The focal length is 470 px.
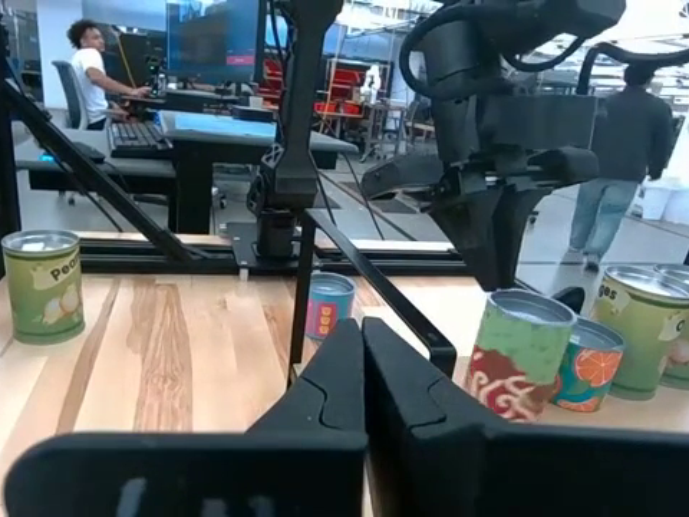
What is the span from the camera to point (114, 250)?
2.092 ft

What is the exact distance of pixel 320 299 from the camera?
0.515 metres

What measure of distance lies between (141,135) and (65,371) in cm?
103.5

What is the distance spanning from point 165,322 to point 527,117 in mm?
414

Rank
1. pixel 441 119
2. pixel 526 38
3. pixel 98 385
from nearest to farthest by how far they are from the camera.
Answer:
pixel 526 38
pixel 441 119
pixel 98 385

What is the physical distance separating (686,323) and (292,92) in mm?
475

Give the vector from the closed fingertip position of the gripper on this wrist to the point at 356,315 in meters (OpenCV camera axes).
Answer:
(0.012, 0.054, 0.495)

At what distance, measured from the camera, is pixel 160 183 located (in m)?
1.063

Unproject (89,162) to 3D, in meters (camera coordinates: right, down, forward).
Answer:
(-0.316, -0.118, 0.550)

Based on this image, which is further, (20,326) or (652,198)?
(652,198)

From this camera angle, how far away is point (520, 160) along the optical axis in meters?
0.339

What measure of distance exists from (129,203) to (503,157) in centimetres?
45.7

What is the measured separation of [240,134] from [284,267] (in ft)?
1.861

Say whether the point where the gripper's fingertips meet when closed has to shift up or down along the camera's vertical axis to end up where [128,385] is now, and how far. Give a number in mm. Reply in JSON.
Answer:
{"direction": "down", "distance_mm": 95}

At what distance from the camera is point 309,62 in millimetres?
567

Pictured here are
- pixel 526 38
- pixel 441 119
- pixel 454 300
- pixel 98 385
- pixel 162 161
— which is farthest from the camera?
pixel 162 161

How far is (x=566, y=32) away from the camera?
28.9cm

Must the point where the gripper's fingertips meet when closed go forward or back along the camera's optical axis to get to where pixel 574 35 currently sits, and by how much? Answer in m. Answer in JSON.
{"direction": "forward", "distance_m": 0.179}

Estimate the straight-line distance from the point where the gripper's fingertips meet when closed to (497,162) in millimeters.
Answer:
265

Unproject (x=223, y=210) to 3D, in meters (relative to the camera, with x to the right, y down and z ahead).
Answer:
(-0.312, -0.123, 1.170)

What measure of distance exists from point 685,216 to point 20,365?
6094 mm

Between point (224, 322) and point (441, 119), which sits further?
point (224, 322)

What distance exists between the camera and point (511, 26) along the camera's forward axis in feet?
0.989

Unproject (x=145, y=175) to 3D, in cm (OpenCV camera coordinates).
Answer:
(-46.4, -19.2, 104.6)

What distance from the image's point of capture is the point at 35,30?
394.4cm

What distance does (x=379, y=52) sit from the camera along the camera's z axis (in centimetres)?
467.5

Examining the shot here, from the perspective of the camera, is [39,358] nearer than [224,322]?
Yes
